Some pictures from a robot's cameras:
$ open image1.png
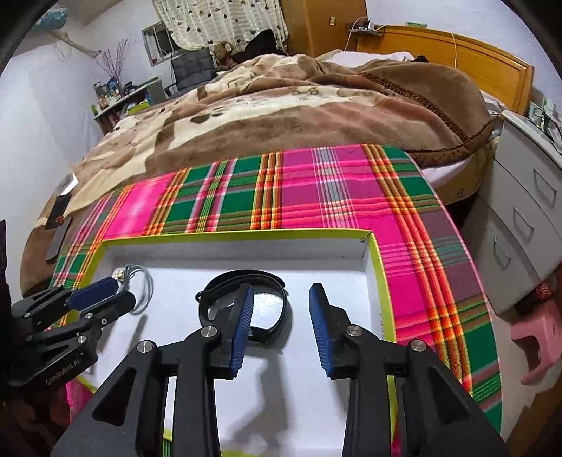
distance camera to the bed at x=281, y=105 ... 0.585 m.
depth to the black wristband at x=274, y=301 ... 0.157 m.
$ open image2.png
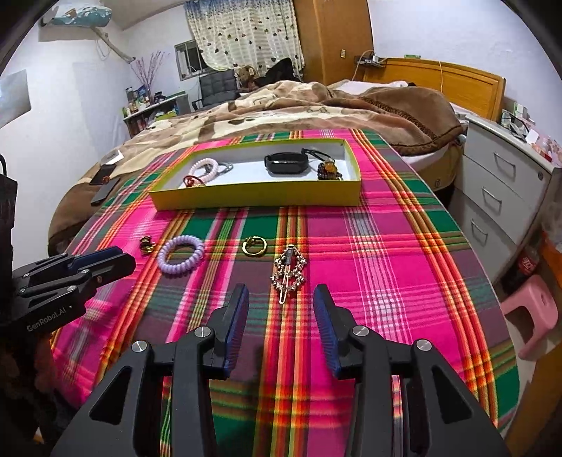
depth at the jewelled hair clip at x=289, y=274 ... 0.175 m.
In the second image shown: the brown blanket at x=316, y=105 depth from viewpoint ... 1.016 m.
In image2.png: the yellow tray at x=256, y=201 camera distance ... 0.251 m.
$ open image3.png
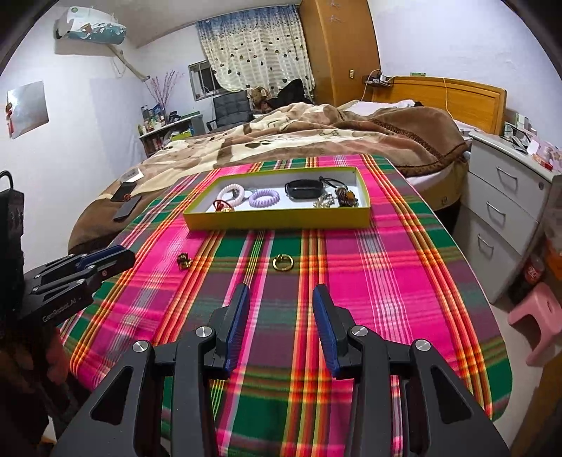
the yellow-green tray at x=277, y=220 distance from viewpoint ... 0.293 m.
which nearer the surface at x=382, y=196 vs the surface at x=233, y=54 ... The surface at x=382, y=196.
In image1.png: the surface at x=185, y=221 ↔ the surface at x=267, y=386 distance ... 0.195 m.
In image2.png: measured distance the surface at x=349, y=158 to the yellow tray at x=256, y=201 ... 0.153 m.
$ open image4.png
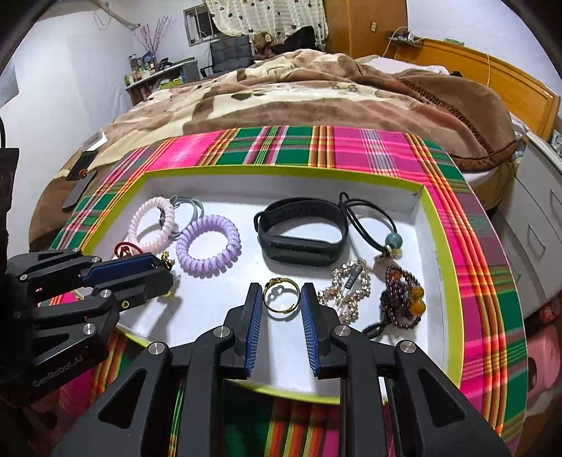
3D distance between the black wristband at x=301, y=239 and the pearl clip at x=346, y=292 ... 0.044 m.
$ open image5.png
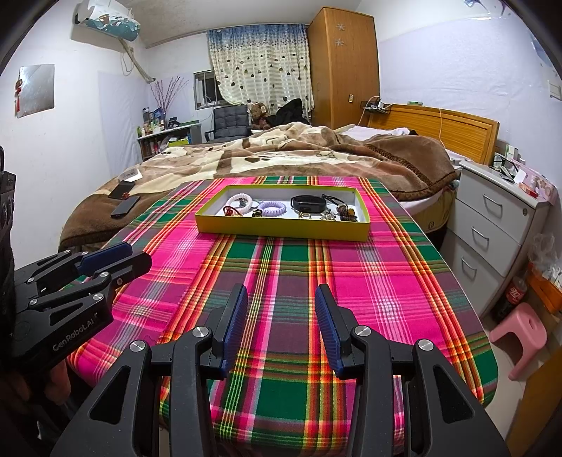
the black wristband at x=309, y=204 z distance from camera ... 0.388 m.
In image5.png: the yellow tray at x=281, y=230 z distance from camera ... 0.328 m.
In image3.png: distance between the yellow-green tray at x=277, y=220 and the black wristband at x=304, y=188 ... 0.091 m.
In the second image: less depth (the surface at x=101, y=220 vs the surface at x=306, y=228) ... The surface at x=306, y=228.
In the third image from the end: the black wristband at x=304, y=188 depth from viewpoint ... 0.350 m.
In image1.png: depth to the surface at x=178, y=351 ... 0.069 m.
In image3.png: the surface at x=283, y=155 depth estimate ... 0.791 m.
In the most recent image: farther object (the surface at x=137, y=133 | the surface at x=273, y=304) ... The surface at x=137, y=133.
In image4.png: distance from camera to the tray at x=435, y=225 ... 0.123 m.
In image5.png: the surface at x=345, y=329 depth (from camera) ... 0.080 m.
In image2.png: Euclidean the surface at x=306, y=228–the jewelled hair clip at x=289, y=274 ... 0.062 m.
